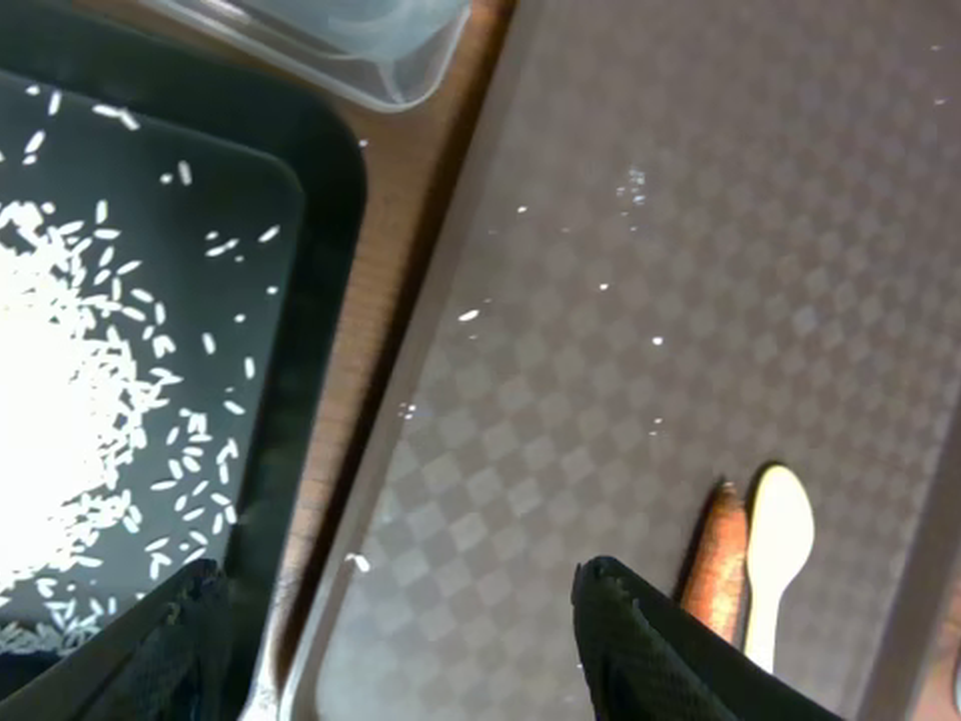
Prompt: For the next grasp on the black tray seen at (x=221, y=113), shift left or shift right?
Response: left

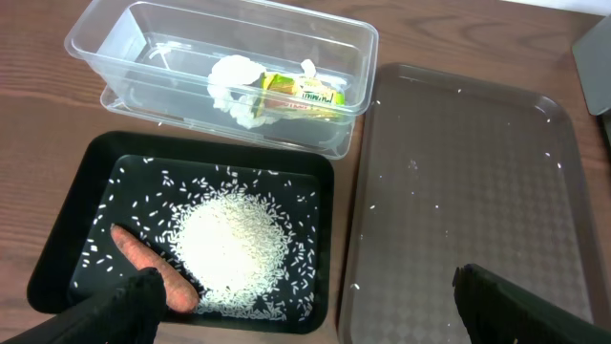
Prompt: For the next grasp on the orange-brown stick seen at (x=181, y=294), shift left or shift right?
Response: left

